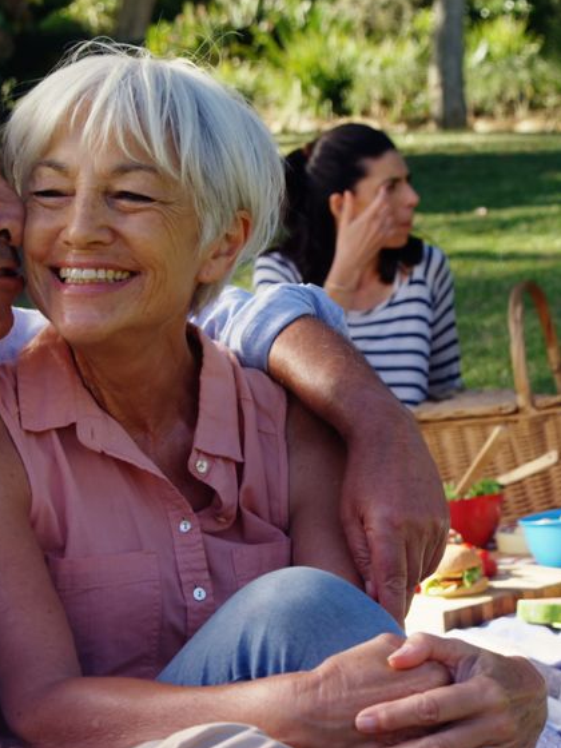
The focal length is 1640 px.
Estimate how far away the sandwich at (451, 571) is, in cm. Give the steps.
Opposite edges: (421, 583), (488, 582)
True size ≈ 17.6 cm
Size in pixels = √((488 − 421)² + (583 − 582)²) = 67 px
Distance = focal length × true size / size in pixels = 1640 × 17.6 / 67 = 430.8 cm
